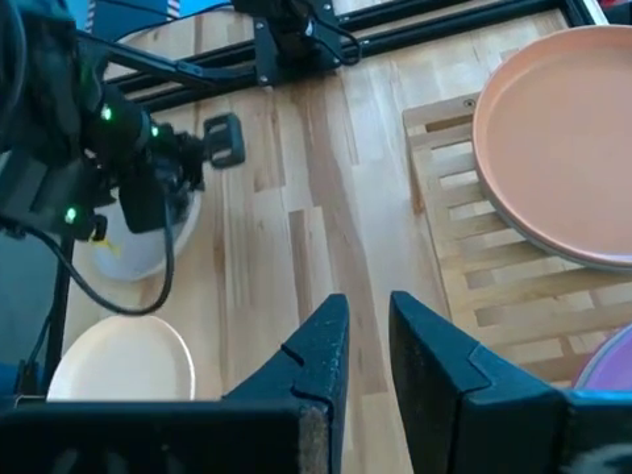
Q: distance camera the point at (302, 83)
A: I'd say 627 millimeters.
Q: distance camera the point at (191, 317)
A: I'd say 529 millimeters.
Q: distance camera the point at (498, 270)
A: I'd say 300 millimeters.
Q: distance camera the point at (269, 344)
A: I'd say 494 millimeters.
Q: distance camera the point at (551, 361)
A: I'd say 271 millimeters.
